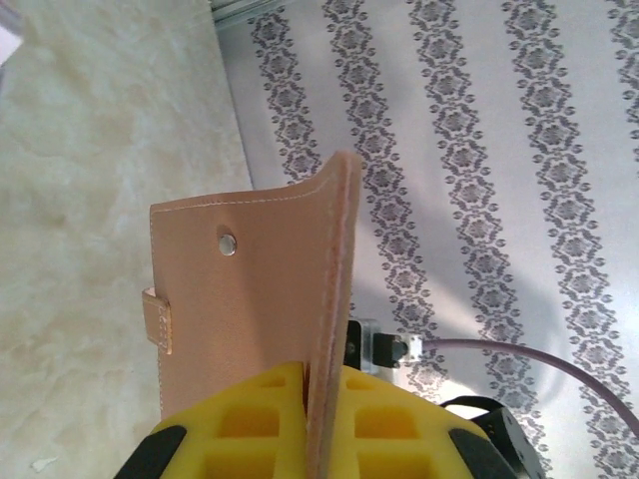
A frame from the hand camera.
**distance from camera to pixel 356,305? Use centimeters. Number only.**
70.4

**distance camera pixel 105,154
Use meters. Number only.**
0.334

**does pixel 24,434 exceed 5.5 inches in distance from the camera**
Yes

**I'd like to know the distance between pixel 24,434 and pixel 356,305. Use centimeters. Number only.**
54.0

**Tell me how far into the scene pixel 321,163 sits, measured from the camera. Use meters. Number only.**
0.694

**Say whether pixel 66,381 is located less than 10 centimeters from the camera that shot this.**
No

